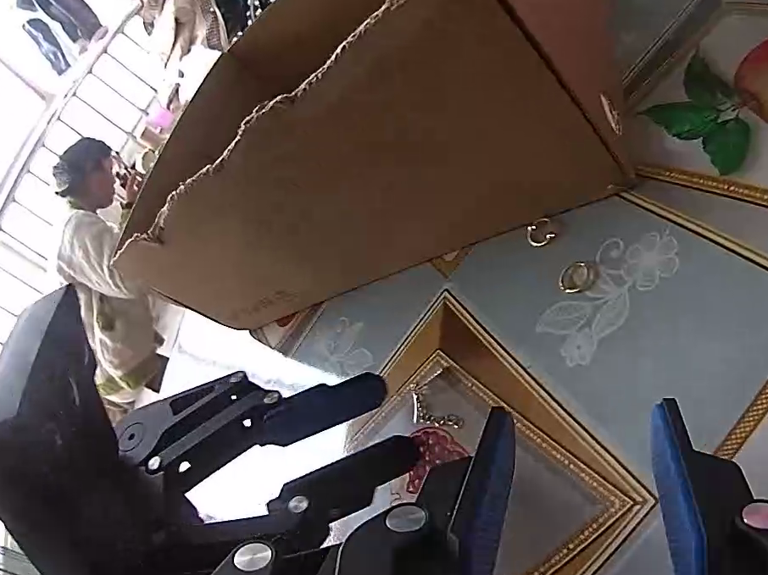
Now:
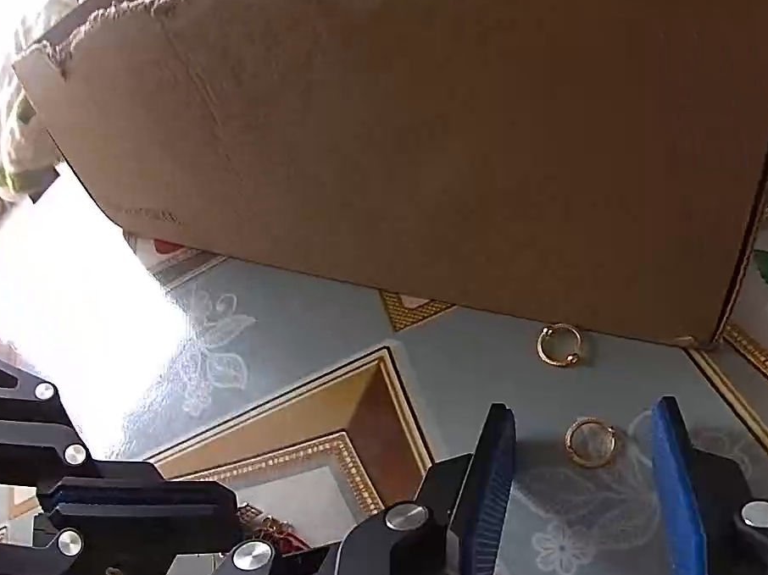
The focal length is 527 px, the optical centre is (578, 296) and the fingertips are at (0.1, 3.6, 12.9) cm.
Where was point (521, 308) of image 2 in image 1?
[511, 225]
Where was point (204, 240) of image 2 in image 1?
[309, 299]
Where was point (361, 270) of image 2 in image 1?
[409, 259]
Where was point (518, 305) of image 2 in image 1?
[507, 224]
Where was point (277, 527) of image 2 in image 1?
[420, 425]
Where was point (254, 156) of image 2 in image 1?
[312, 222]
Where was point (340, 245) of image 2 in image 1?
[390, 253]
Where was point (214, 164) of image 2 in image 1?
[291, 242]
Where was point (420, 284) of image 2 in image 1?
[447, 242]
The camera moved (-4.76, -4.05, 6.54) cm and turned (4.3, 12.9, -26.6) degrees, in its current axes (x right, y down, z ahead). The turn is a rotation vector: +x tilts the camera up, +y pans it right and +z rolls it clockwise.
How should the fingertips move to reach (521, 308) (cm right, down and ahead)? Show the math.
Same point in image 1: (511, 225)
Lens distortion: small
Corrected for the turn = (511, 225) rotated by (-4.3, -12.9, 26.6) degrees = (423, 210)
Parallax in x = 423 - 521 = -98 px
Pixels from centre = 423 - 578 = -155 px
Depth = (focal length × move right - pixels from centre × move ahead) / parallax = (527 × (-4.76) - (-155) × 6.54) / (-98) = (-2508.52 - (-1013.7)) / (-98) = -1494.82 / (-98) = 15.3 cm
Right of the camera = (x - centre x) × depth / focal length = (521 - 578) × 15.3 / 527 = -1.7 cm
Down from the camera = (y - centre y) × depth / focal length = (308 - 296) × 15.3 / 527 = 0.3 cm
Offset = (right, down, depth) - fingertips = (-1.7, 0.3, 15.3) - (0.1, 3.6, 12.9) = (-1.8, -3.3, 2.4) cm
Between the fingers? no
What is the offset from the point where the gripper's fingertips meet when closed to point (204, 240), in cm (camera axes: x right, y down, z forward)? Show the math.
Same point in image 1: (309, 299)
Lens distortion: too large to triangulate
Estimated depth ≈ 16.9 cm
Right of the camera ≈ -14.7 cm
Down from the camera ≈ -2.2 cm
Offset = (right, down, depth) - fingertips = (-14.7, -2.2, 16.9) - (0.1, 3.6, 12.9) = (-14.8, -5.8, 4.0) cm
Between the fingers? no
